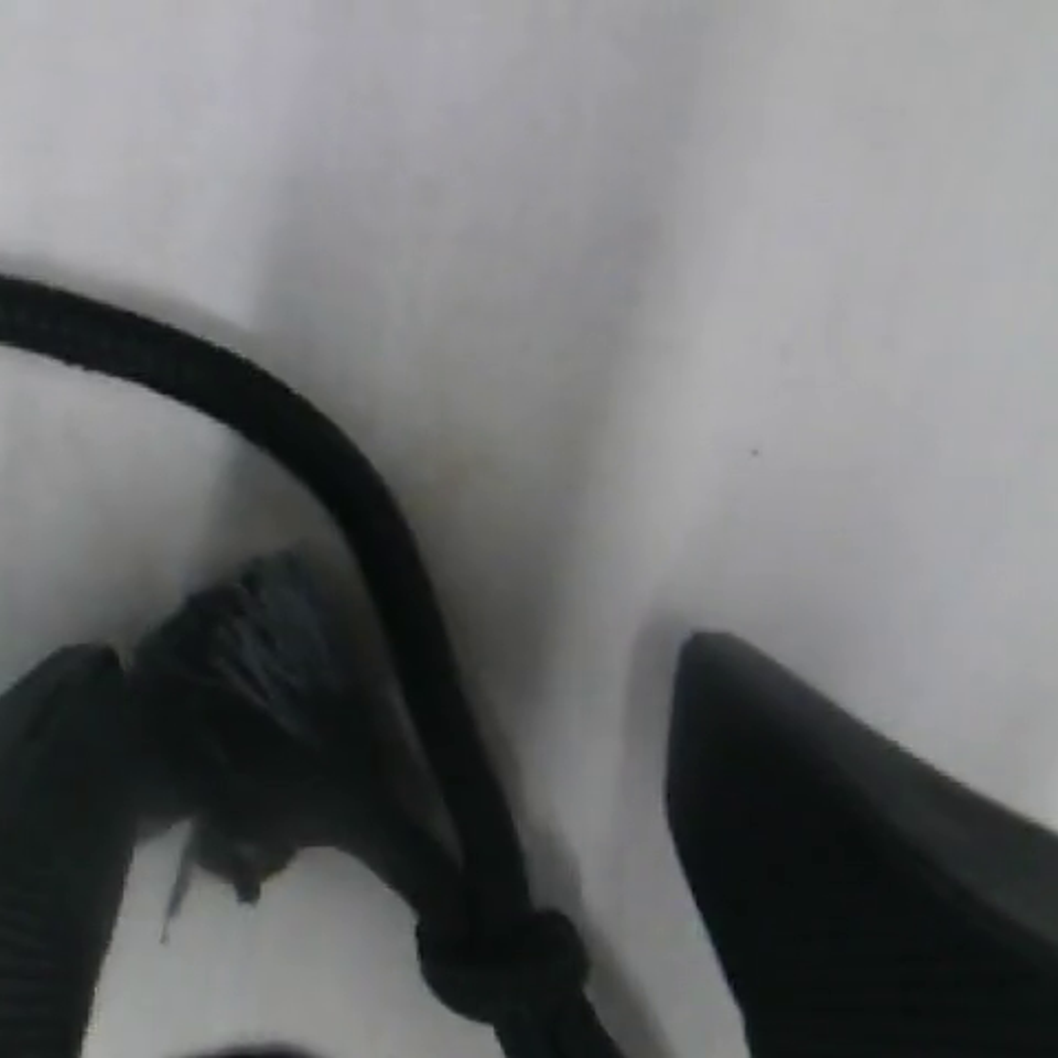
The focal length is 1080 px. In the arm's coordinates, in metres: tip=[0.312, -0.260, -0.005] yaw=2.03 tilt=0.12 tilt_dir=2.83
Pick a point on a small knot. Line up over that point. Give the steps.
Small knot: at (521, 968)
Spot straight below the gripper: (410, 736)
Error right in the image ~ 0.013 m
Error up in the image ~ -0.028 m
Image right, in the arm's axes = (cos(yaw), sin(yaw)) = (cos(2.03), sin(2.03)) = (-0.443, 0.896)
Image up, in the arm's axes = (-sin(yaw), cos(yaw)) = (-0.896, -0.443)
Move = error right * image right + error up * image up = 0.013 * (-0.443, 0.896) + (-0.028) * (-0.896, -0.443) = (0.019, 0.024) m
New position = tip + move = (0.312, -0.260) + (0.019, 0.024) = (0.331, -0.236) m
Distance to move = sqrt(0.019**2 + 0.024**2) = 0.031 m
Already lined up (within 0.02 m)? 0.031 >= 0.02, so no
